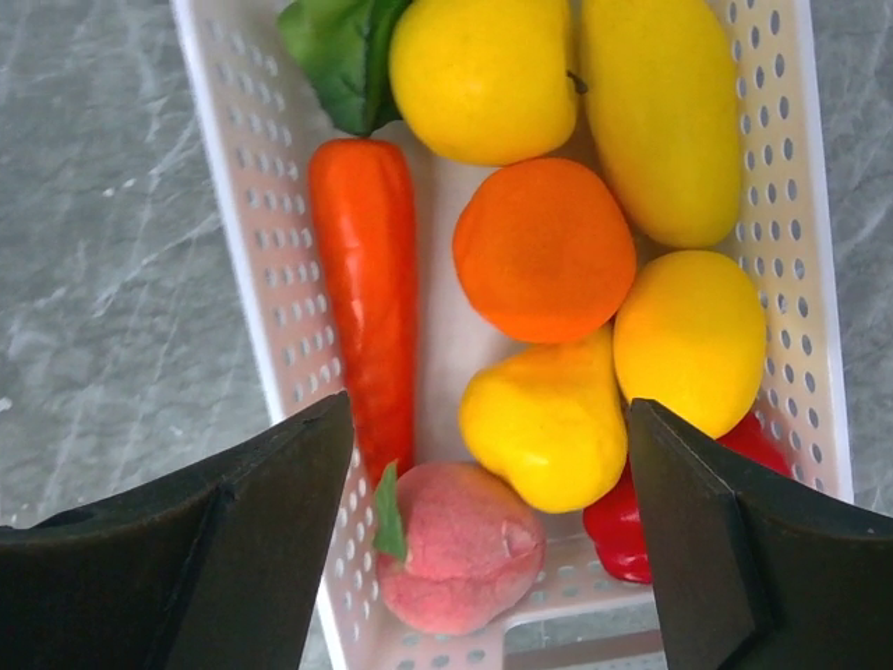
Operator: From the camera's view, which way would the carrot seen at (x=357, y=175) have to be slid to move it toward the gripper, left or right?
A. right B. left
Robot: A. right
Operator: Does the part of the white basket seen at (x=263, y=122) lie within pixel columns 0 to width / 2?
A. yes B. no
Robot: A. yes
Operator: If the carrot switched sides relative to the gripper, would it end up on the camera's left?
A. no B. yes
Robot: A. no
